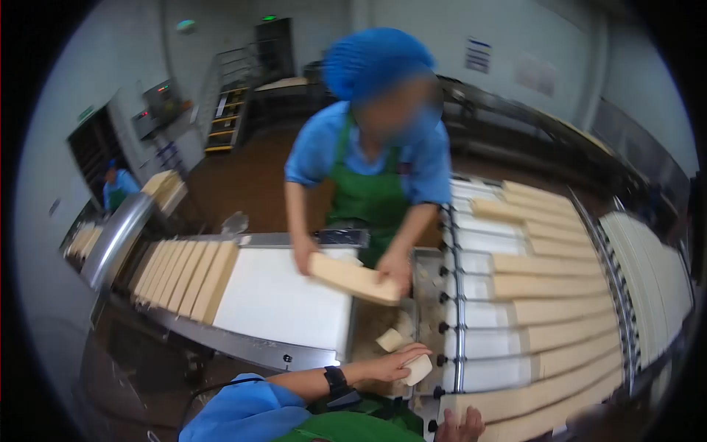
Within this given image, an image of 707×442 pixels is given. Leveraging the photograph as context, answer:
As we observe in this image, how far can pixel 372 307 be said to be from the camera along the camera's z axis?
4.265 ft

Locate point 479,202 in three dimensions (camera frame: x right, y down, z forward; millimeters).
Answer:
(527, -117, 911)

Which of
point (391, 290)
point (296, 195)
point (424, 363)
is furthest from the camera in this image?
point (296, 195)

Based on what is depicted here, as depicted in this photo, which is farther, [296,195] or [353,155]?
[296,195]

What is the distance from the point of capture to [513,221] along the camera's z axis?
0.831 meters

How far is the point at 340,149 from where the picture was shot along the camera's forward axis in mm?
627

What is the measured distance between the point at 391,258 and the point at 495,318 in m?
0.384

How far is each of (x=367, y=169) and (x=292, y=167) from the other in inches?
10.73

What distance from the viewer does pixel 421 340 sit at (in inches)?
51.36

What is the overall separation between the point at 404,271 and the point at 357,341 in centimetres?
95.8

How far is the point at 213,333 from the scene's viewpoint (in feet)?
2.056

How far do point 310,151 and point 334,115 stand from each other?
0.149 meters

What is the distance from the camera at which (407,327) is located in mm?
1244

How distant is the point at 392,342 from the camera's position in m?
0.698

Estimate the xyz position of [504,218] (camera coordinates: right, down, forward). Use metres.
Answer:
(0.622, -0.043, 0.845)

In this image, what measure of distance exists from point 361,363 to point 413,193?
51.0 centimetres

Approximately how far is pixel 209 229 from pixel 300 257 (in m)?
2.240

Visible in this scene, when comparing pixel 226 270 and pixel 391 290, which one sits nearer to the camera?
pixel 391 290

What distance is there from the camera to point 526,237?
758mm

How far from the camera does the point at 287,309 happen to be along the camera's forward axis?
683mm

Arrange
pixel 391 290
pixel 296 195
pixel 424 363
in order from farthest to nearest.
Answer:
pixel 296 195 → pixel 391 290 → pixel 424 363

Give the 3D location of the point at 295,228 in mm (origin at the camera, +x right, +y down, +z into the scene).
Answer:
(-221, 0, 744)
